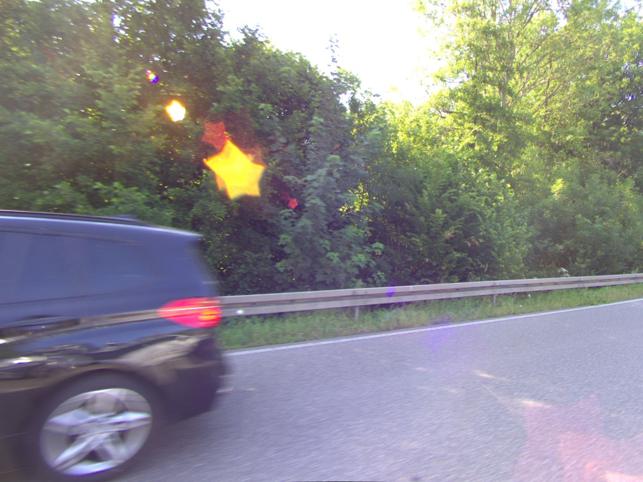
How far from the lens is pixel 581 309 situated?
8994 millimetres

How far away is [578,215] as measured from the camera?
50.8 feet

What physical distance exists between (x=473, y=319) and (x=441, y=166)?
4.33m

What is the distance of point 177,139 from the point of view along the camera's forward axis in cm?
949

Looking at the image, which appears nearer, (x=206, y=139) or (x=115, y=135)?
(x=115, y=135)

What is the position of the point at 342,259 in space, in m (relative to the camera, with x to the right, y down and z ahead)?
(0.47, 0.39, 8.82)

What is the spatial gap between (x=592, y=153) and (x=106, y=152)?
27138mm

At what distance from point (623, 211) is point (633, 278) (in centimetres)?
970

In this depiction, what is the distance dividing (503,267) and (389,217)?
11.1ft

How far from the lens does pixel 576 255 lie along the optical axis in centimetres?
1445

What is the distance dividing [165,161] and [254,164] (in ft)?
6.77

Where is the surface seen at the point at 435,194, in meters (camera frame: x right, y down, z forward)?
(3.39, -1.34, 11.59)

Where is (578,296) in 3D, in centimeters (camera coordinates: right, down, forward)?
(705, 147, 1049)

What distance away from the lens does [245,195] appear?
29.1 ft

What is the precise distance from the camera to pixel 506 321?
24.6 ft

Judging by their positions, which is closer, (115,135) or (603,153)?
(115,135)

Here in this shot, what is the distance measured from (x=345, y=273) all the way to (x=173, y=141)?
534cm

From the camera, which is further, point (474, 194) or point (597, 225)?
point (597, 225)

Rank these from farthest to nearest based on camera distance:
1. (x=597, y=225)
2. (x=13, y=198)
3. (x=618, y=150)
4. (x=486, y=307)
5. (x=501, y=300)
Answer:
1. (x=618, y=150)
2. (x=597, y=225)
3. (x=501, y=300)
4. (x=486, y=307)
5. (x=13, y=198)

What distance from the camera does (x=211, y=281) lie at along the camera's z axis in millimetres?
2912

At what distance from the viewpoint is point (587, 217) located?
1613cm

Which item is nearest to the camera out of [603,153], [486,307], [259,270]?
[259,270]

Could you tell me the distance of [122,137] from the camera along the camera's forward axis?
7.35 metres
